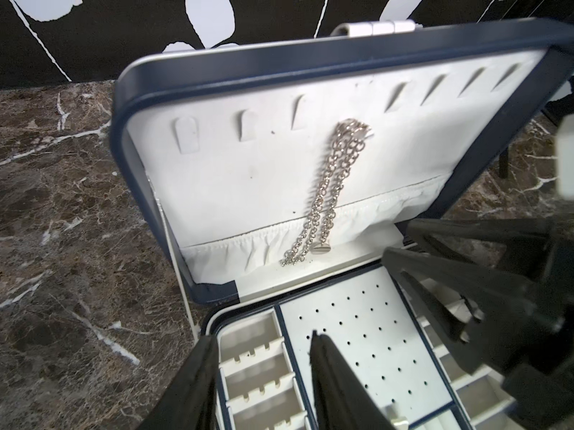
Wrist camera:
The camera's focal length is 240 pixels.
<question>which is nearer, the spot at (x=98, y=135) or the spot at (x=381, y=100)</question>
<answer>The spot at (x=381, y=100)</answer>
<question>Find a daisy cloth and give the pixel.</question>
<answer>Not in frame</answer>
